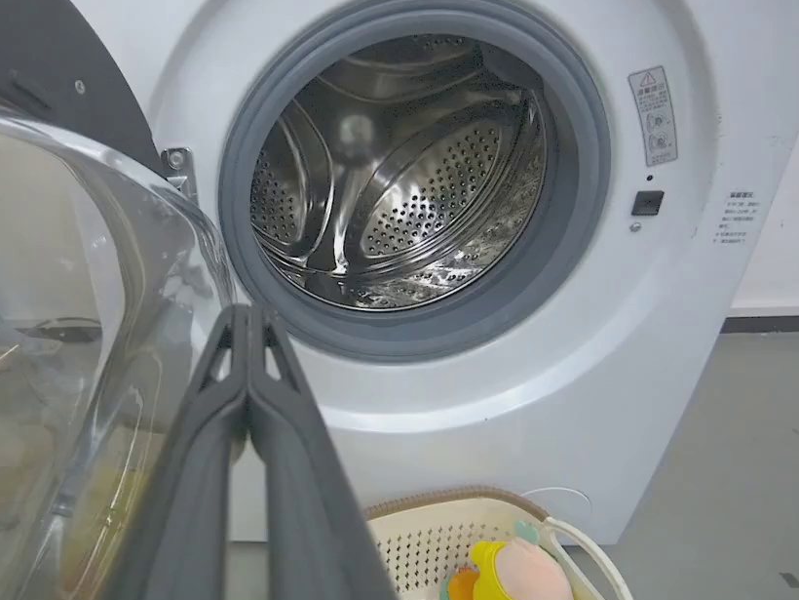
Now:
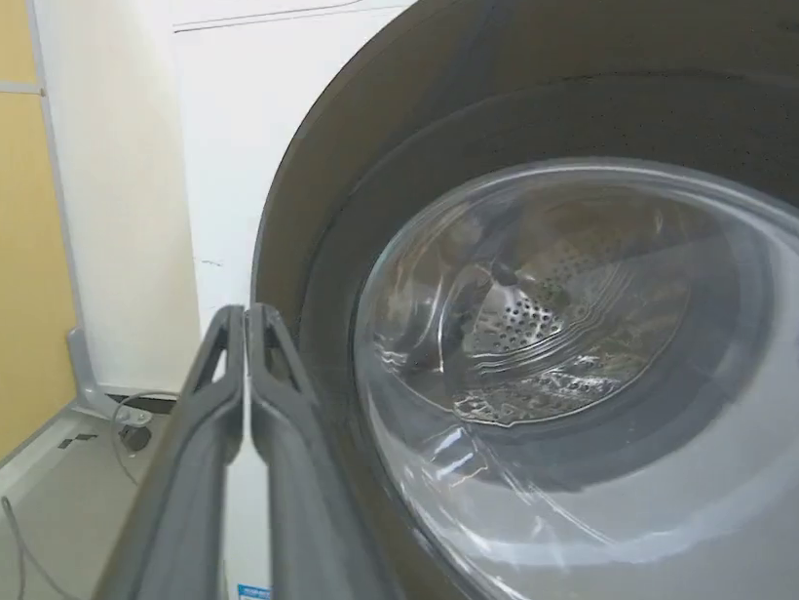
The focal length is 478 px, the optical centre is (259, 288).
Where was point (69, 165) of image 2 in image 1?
out of view
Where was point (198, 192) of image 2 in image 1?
hidden
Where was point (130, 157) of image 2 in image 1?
hidden
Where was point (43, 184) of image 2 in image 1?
out of view
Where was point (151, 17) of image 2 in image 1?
out of view
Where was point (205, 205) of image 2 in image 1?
hidden
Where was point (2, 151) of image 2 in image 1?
out of view
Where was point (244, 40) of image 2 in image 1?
out of view
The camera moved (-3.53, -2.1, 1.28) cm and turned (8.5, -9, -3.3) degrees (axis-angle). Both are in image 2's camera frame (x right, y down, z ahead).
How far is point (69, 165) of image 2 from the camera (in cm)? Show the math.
Same point in image 1: out of view, so can't triangulate
Depth by eye ~ 103.1 cm
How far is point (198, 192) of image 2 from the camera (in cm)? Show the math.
Same point in image 1: hidden, so can't triangulate
Depth by eye ~ 41.5 cm
